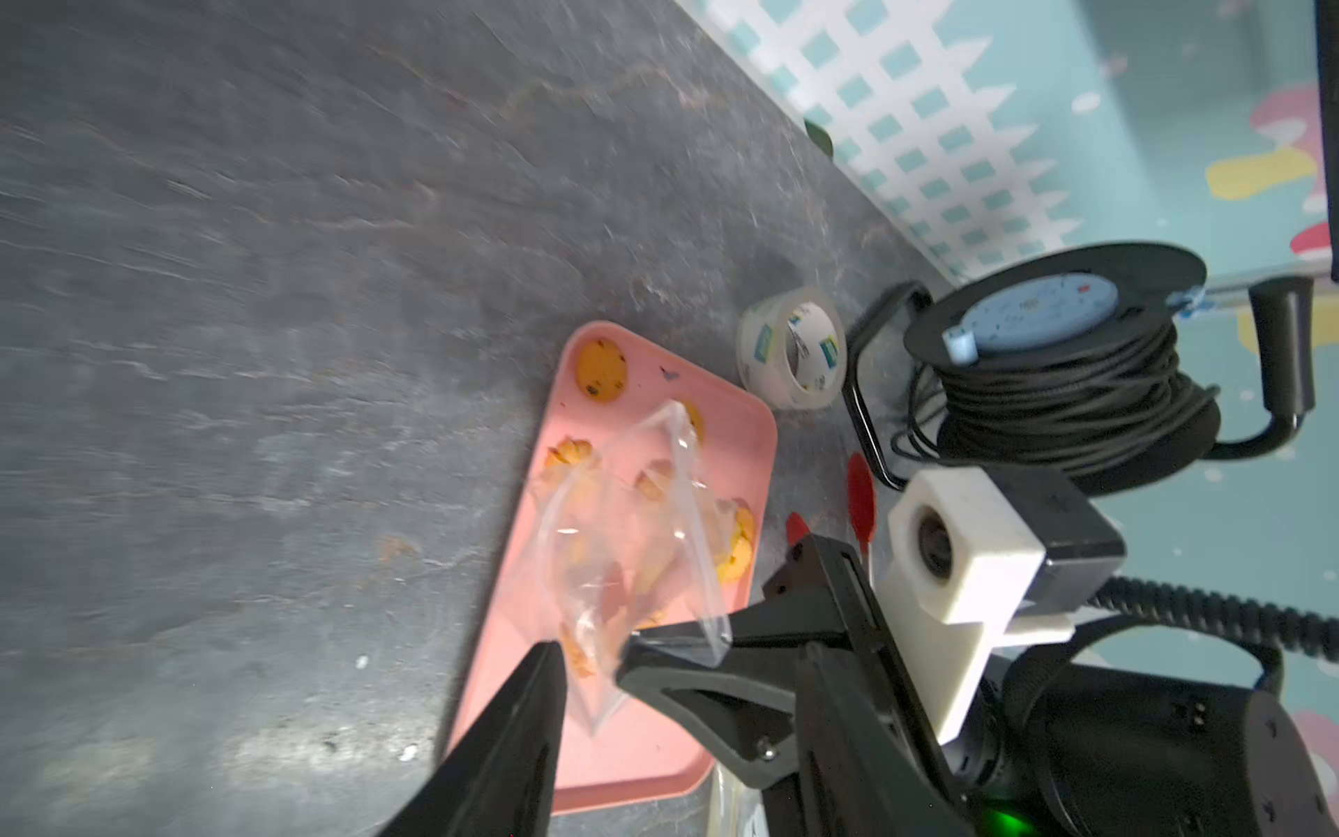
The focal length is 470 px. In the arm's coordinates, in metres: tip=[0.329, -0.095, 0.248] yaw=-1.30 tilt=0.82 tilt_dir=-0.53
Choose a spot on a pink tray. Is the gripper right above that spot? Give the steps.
Pink tray: pixel (644, 759)
Going straight down, the gripper lands at: (439, 518)
Offset right in the picture ≈ 0.146 m
Offset up in the picture ≈ -0.186 m
Picture right, in the arm's axes = (cos(yaw), sin(yaw)) = (cos(-1.30), sin(-1.30)) = (0.267, -0.964)
Picture up, in the arm's axes = (-sin(yaw), cos(yaw)) = (0.964, 0.267)
Move = offset right × picture right + offset up × picture up = 0.146 × (0.267, -0.964) + (-0.186) × (0.964, 0.267) = (-0.140, -0.190) m
Target = tip + move = (0.329, -0.095) + (-0.140, -0.190) = (0.189, -0.285) m
Distance to move = √((-0.140)² + (-0.190)²) = 0.236 m
Lined up (within 0.02 m)? 0.236 ≥ 0.02, so no
